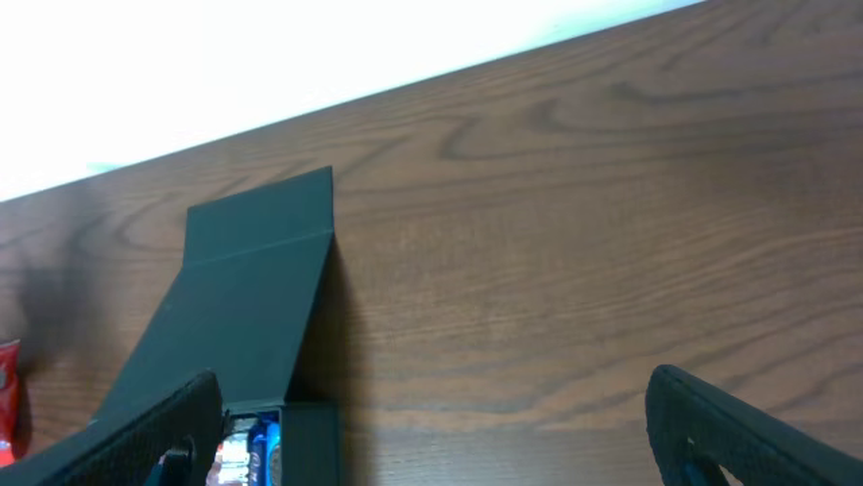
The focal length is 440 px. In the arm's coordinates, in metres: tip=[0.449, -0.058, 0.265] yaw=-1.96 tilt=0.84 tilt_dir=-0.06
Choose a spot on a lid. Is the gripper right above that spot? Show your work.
Lid: at (229, 321)
Going straight down, the gripper lands at: (547, 402)
Error right in the image ≈ -0.275 m
Error up in the image ≈ 0.068 m
Image right, in the arm's axes = (cos(yaw), sin(yaw)) = (cos(-1.96), sin(-1.96)) = (-0.379, -0.925)
Image up, in the arm's axes = (-sin(yaw), cos(yaw)) = (0.925, -0.379)
Move = error right × image right + error up × image up = -0.275 × (-0.379, -0.925) + 0.068 × (0.925, -0.379) = (0.167, 0.229) m
Goal = tip + move = (0.449, -0.058) + (0.167, 0.229) = (0.616, 0.171) m
Length of the move = √(0.167² + 0.229²) = 0.283 m
Lined up (within 0.02 m)? 0.283 ≥ 0.02, so no
